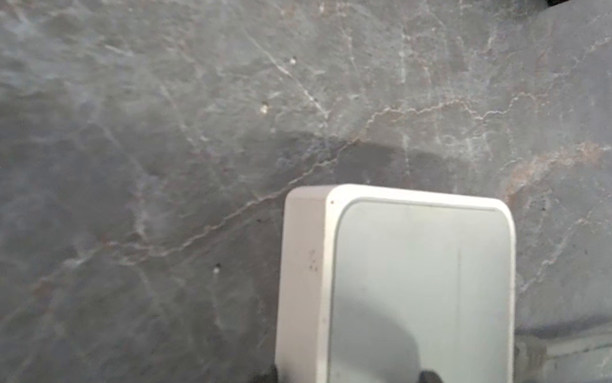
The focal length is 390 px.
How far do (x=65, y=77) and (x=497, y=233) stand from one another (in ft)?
0.37

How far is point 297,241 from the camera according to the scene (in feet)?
0.32

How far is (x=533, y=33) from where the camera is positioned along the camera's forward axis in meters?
0.16

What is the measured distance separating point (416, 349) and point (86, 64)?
9.7cm

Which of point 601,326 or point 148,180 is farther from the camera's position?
point 601,326

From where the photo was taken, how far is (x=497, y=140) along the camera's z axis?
148mm

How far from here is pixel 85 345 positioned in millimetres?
85

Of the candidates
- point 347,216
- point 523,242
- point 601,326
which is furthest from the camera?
point 601,326

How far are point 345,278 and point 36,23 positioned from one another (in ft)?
0.26

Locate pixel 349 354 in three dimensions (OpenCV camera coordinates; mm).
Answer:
(10, 34, 87)

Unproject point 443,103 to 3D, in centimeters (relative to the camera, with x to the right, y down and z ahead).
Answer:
(4.9, -2.9, 13.4)

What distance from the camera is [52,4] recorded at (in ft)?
0.27

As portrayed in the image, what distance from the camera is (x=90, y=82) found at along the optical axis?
0.09 meters

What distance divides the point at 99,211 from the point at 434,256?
7.9cm

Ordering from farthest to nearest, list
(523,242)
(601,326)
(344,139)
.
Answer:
(601,326) > (523,242) > (344,139)

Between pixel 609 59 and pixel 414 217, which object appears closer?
pixel 414 217

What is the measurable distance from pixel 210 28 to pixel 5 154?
4.9cm

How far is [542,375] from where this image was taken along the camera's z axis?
16.0 centimetres

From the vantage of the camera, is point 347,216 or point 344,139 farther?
point 344,139

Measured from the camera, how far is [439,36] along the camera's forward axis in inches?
5.23

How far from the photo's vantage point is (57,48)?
83 millimetres

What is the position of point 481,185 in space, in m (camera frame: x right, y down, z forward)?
(0.067, -0.002, 0.143)

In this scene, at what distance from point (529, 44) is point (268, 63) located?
124 mm
